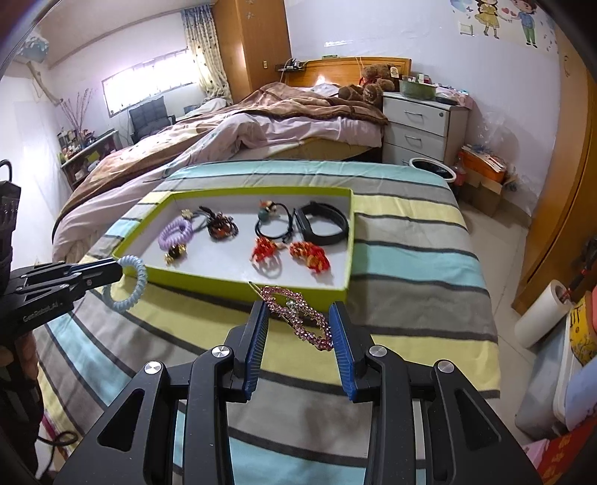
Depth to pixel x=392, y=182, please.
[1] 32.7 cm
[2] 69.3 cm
[1] 32.7 cm

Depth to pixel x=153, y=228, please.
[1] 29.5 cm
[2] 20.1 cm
[1] 29.5 cm

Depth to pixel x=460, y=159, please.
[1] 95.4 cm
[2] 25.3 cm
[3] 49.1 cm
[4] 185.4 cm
[1] 95.4 cm

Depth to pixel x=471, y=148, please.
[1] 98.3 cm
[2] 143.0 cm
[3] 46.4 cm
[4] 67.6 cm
[1] 98.3 cm

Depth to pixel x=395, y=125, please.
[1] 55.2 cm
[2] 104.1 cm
[2] 104.1 cm

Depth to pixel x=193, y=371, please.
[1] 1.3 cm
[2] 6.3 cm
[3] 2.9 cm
[2] 6.3 cm

